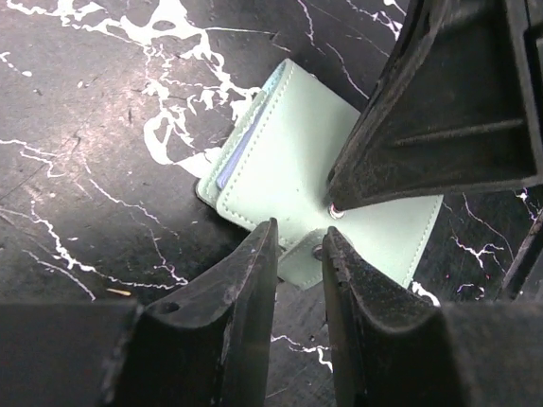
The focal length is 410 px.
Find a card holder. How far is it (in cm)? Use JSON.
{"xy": [262, 185], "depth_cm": 17.4}
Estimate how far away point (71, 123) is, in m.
0.158
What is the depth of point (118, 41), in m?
0.167
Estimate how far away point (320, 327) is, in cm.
20.1
